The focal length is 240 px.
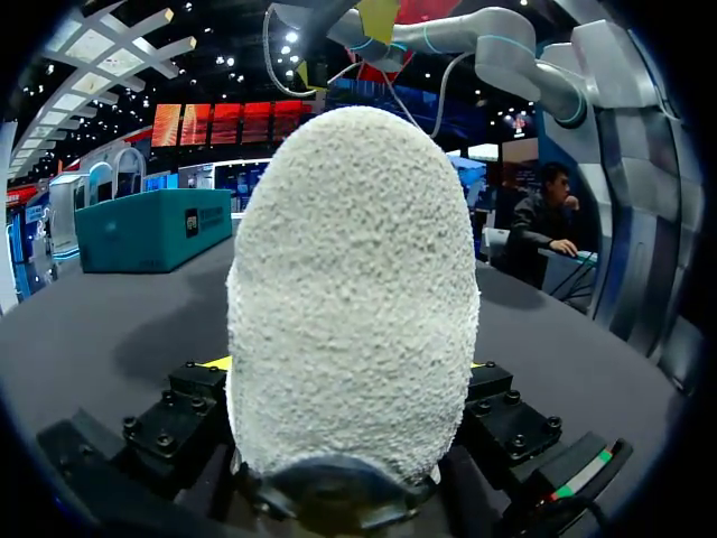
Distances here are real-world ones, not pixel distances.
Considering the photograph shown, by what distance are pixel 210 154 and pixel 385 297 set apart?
594.8 centimetres

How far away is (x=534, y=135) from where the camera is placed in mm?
3085

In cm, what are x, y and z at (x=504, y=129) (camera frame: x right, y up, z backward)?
(345.3, 312.5, -381.6)

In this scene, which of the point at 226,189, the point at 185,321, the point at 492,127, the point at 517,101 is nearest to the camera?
the point at 185,321

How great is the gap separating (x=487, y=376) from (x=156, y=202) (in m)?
0.438

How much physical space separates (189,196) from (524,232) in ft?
4.655

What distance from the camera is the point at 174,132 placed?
3.765 m

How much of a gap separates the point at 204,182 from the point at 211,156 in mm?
623

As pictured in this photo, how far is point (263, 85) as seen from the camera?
4.080m

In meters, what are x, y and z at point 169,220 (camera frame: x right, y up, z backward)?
(-0.304, 0.081, -0.307)

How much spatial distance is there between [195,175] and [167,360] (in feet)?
19.193

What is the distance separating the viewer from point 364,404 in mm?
47

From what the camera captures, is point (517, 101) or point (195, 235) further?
point (517, 101)

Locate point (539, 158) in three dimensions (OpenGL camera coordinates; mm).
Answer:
(3602, 2101, -3091)

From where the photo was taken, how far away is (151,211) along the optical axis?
10.80 inches

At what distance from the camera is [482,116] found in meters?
4.149

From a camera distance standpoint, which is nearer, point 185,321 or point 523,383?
point 523,383

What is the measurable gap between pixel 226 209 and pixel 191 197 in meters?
0.216

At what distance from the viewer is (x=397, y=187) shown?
0.051m

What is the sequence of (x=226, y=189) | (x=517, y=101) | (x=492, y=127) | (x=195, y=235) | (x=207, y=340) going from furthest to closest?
(x=492, y=127) → (x=517, y=101) → (x=226, y=189) → (x=195, y=235) → (x=207, y=340)

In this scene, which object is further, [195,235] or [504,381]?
[195,235]

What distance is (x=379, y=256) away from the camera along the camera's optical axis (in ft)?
0.165

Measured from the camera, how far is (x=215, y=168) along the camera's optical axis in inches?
173.58
